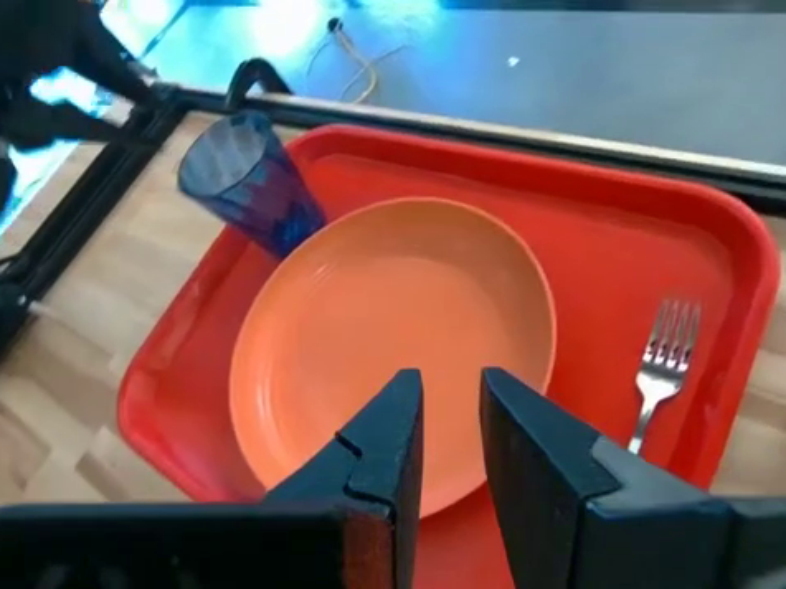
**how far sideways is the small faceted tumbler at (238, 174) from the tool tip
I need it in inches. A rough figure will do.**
left 6

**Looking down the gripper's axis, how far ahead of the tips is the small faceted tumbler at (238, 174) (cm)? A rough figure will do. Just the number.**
35

